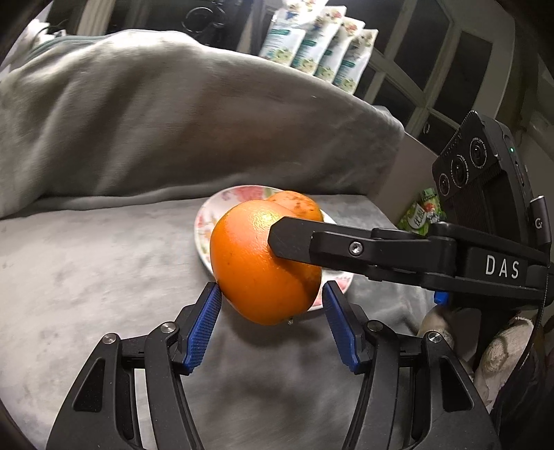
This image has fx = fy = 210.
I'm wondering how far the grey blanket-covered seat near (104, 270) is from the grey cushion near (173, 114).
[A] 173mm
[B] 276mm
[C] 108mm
[A]
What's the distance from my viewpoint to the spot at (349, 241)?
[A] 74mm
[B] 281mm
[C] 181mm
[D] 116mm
[A]
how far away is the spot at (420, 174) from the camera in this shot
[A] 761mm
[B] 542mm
[B]
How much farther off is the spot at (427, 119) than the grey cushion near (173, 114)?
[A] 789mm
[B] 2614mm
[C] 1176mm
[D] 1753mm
[C]
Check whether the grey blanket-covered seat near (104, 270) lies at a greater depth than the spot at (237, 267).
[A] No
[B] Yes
[B]
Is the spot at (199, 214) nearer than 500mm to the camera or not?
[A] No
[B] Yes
[B]
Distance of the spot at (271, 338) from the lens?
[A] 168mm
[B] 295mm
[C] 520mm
[A]
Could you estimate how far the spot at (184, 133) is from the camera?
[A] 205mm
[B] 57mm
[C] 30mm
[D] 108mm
[A]
